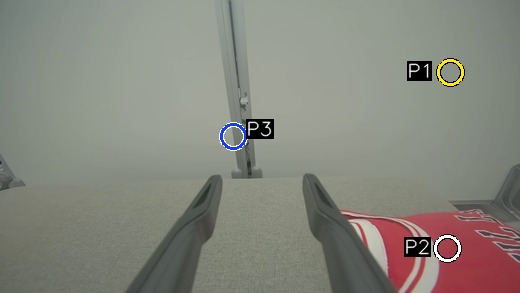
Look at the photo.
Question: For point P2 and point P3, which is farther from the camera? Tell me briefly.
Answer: The more distant is point P3.

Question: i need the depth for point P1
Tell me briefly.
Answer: Looks like 21.7 inches.

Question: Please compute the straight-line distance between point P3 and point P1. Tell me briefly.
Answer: My estimate is 26.7 inches.

